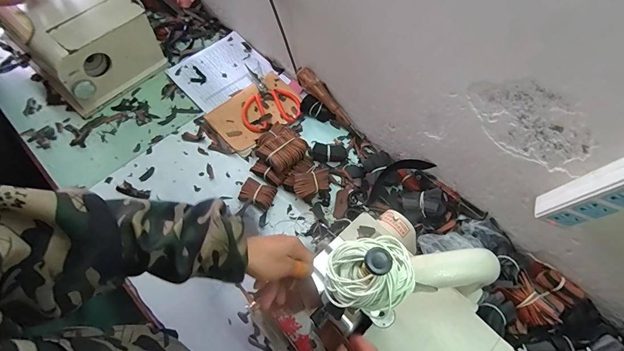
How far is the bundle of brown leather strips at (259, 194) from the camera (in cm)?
68.2
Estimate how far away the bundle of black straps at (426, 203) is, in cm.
63.8
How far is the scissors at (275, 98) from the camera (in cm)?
79.8
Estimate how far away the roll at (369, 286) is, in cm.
30.9
